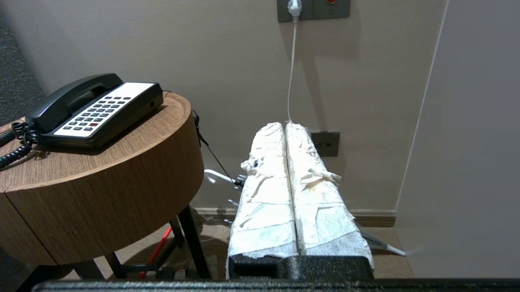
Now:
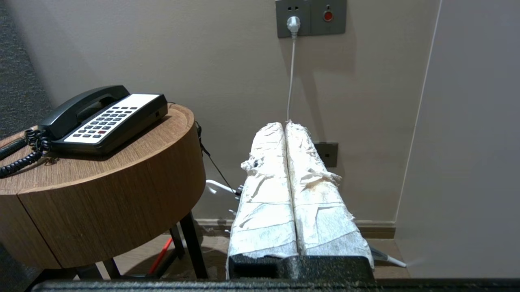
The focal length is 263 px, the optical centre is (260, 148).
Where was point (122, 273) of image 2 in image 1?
[122, 262]
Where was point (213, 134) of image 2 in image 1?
[211, 123]
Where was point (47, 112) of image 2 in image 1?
[39, 100]
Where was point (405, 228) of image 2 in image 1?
[405, 217]
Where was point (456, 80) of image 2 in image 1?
[466, 68]
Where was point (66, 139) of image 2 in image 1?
[55, 132]
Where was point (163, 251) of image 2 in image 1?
[163, 240]
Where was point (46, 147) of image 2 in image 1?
[35, 140]
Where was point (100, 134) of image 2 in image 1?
[91, 126]
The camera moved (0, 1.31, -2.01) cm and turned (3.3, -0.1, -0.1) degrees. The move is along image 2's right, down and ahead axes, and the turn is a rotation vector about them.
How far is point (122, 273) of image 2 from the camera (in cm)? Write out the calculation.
Same point in image 1: (122, 262)
Lens distortion: small
With the camera's turn undone = (122, 262) rotated by (-3.3, 0.1, 0.1) degrees = (119, 280)
Disparity in y = 280 − 273 = 7 px, too small to triangulate
Depth by eye ≈ 97.3 cm
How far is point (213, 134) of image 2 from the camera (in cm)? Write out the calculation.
Same point in image 1: (211, 123)
Lens distortion: small
With the camera's turn undone = (211, 123) rotated by (-3.3, 0.1, 0.1) degrees = (212, 138)
Disparity in y = 138 − 134 = 4 px, too small to triangulate
Depth by eye ≈ 85.6 cm
